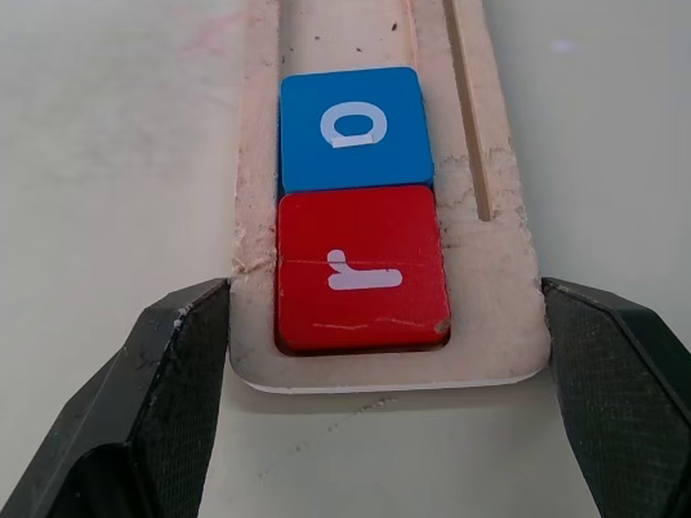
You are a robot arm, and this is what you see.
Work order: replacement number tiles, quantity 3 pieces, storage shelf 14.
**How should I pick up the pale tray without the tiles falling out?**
Keep it level and grip it by its outer sides so the loose-looking tiles don't slide out.

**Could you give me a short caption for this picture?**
A gripper reaches around a worn, pale tray holding a blue tile and a red tile.

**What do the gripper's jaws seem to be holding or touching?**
The two black jaws are on either side of the pale tray, appearing to grip its edges.

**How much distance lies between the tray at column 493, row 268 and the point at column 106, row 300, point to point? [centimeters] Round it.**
approximately 8 centimeters

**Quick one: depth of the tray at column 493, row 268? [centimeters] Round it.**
approximately 10 centimeters

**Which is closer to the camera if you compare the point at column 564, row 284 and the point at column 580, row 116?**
the point at column 564, row 284

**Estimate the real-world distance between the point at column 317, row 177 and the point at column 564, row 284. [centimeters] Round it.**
approximately 5 centimeters

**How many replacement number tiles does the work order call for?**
3 pieces

